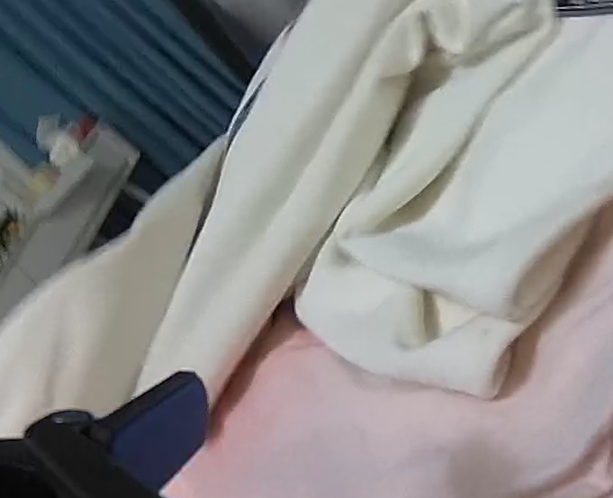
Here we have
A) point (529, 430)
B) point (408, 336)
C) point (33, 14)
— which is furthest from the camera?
point (33, 14)

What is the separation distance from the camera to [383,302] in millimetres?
271

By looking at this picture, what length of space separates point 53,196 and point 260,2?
29.68 inches

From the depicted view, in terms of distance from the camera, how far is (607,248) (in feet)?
0.720

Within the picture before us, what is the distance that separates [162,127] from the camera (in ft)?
6.540

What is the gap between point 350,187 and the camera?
0.331 meters

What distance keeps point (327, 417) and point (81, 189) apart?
5.424ft

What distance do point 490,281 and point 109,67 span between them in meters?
1.884

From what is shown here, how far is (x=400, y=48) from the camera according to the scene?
322 mm

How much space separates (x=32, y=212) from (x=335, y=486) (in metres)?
1.834

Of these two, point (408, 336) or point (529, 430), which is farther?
point (408, 336)

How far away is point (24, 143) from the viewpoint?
2.125 metres

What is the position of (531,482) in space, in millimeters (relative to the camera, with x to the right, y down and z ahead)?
(65, 70, 182)

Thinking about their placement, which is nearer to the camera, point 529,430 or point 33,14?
point 529,430

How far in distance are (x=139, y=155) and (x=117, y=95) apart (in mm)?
200

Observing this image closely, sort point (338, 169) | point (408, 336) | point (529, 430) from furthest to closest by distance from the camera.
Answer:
point (338, 169) > point (408, 336) > point (529, 430)

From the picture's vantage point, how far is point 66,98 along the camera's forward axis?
1.996 meters

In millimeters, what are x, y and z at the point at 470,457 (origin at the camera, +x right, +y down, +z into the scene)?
(53, 70, 210)

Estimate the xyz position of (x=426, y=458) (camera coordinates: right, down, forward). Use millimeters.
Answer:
(41, 75, 226)

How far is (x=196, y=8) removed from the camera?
1229mm

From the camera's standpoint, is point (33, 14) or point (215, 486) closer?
point (215, 486)

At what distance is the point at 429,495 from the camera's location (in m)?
0.213

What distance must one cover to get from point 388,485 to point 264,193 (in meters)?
0.164
